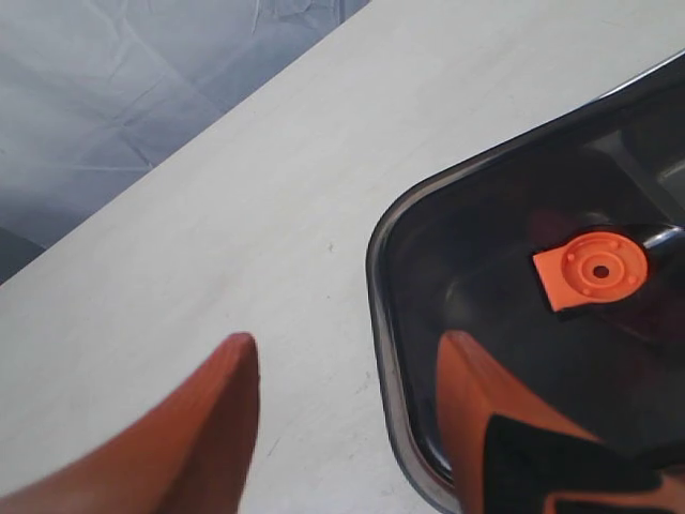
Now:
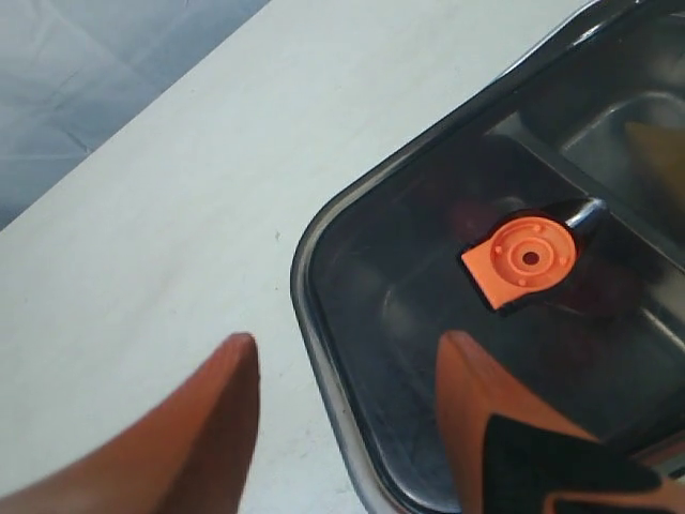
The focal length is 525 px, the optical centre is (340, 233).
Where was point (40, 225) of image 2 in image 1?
[103, 231]
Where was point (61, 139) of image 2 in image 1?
[127, 153]
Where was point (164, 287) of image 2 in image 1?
[219, 291]
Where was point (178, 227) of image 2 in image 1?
[234, 236]
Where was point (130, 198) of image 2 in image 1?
[190, 208]
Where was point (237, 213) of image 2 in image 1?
[292, 225]
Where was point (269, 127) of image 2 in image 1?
[326, 146]
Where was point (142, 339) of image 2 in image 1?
[196, 340]
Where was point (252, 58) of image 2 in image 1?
[312, 82]
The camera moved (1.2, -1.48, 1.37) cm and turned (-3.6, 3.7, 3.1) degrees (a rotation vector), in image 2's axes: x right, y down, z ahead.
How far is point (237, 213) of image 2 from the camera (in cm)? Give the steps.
Same point in image 1: (292, 225)
Lens distortion: small
Without the rotation = (292, 225) rotated by (3.6, -3.7, -3.1) degrees = (256, 195)
Disparity in x = 256 − 237 = 19 px
Pixels from centre = 256 − 340 = -84 px
Depth = (focal length × move right − pixels from centre × move ahead) / disparity = (525 × 1.2 − (-84) × 1.37) / 19 = (630 − (-115.08)) / 19 = 745.08 / 19 = 39.2 cm
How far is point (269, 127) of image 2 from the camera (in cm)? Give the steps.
Same point in image 1: (326, 146)
Lens distortion: small
Without the rotation = (326, 146) rotated by (3.6, -3.7, -3.1) degrees = (286, 113)
Disparity in x = 286 − 269 = 17 px
Pixels from centre = 286 − 340 = -54 px
Depth = (focal length × move right − pixels from centre × move ahead) / disparity = (525 × 1.2 − (-54) × 1.37) / 17 = (630 − (-73.98)) / 17 = 703.98 / 17 = 41.4 cm
